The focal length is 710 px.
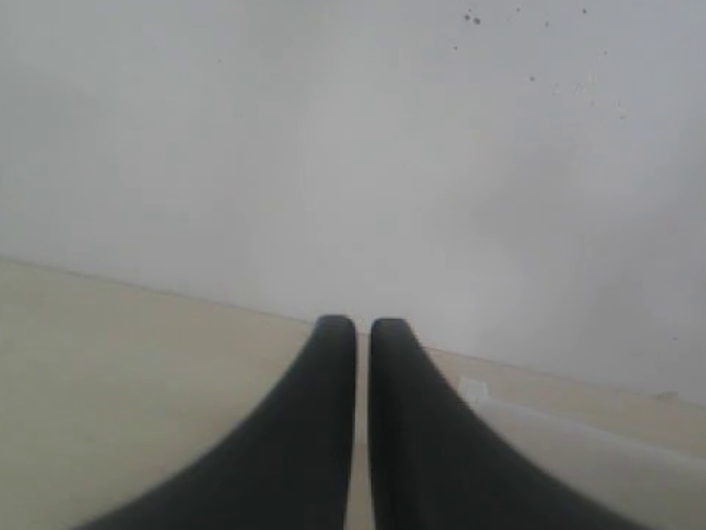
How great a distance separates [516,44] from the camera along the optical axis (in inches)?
23.64

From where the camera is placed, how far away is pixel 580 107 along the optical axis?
24.35 inches

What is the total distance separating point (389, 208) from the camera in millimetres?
679

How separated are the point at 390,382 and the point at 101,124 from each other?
2.070 ft

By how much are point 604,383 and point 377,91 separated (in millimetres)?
374

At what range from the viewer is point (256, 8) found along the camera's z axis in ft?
1.98

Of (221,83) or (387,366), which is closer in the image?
(387,366)

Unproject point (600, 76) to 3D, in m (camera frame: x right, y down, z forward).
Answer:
(0.214, -0.163, 0.604)

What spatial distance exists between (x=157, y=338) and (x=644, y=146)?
45.8cm

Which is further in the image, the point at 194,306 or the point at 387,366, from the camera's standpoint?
the point at 194,306

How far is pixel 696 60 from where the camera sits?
59.0 centimetres

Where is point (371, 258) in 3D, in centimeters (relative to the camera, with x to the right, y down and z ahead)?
(1.9, -0.7, 70.2)

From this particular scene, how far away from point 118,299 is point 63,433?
0.21 meters

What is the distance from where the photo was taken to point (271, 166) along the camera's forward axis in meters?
0.67

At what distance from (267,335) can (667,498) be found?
36.0 cm

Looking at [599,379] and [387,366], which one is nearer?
[387,366]

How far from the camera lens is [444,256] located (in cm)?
69.6

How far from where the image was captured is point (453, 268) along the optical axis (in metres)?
0.70

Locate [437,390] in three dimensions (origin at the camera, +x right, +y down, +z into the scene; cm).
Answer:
(1.1, 1.6, 9.1)

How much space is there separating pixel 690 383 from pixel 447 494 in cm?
73.6

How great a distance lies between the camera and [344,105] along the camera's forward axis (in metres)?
0.64
